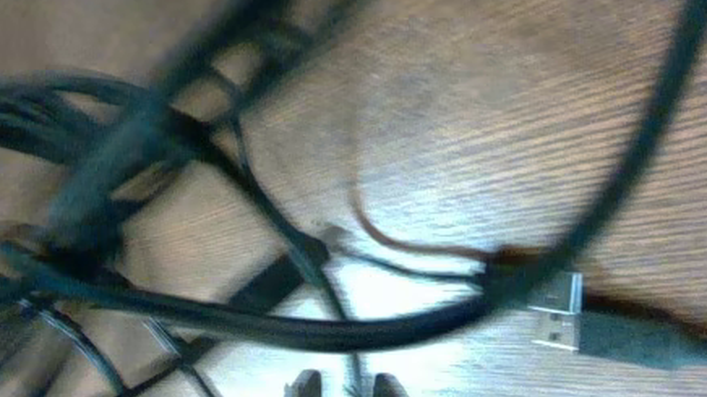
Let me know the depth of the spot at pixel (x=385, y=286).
20.8 cm
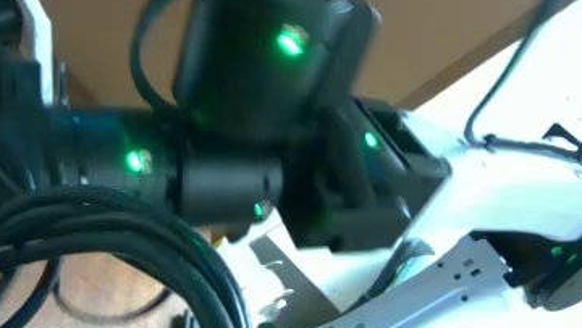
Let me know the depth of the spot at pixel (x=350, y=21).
19.7 cm
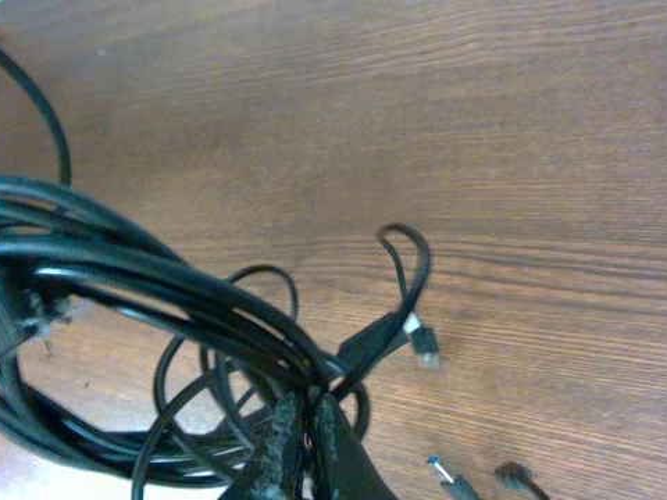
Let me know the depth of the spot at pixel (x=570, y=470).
23.1 cm
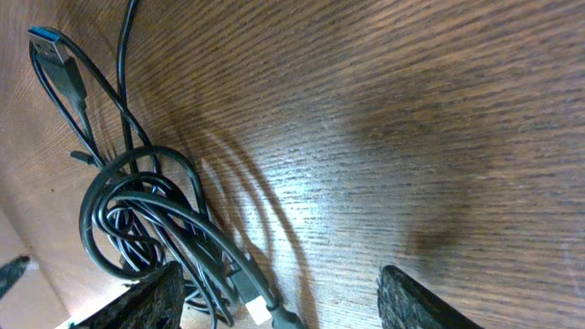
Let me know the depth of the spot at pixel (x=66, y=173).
27.7 cm
